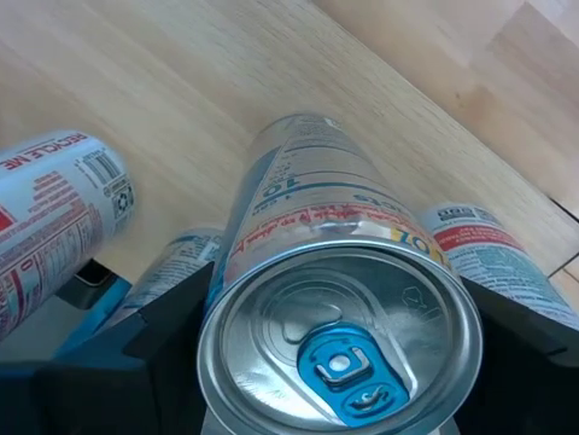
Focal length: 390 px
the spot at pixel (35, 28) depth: 197 millimeters
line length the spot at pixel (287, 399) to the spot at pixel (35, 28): 220 millimeters
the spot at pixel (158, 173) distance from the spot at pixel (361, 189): 166 millimeters
